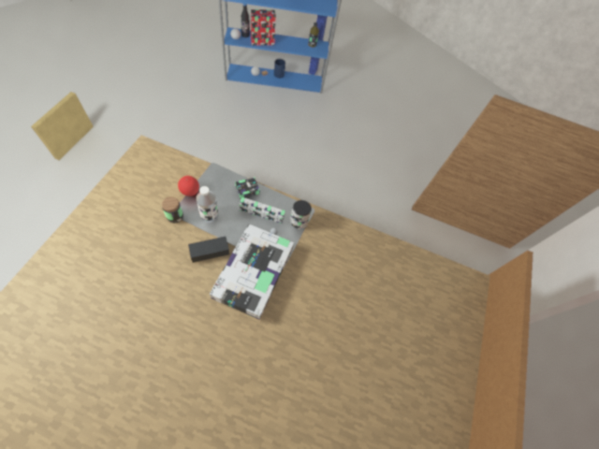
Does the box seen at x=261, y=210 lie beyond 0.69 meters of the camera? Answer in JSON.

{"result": true}

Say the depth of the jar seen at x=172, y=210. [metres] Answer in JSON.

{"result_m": 1.29}

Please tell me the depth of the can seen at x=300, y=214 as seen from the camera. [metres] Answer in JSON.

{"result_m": 1.33}

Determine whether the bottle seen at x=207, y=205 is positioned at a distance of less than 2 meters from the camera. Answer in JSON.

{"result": true}

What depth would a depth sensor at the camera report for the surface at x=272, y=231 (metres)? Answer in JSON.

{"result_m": 1.37}

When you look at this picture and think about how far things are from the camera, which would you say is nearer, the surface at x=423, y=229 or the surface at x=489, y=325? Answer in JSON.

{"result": "surface at x=489, y=325"}

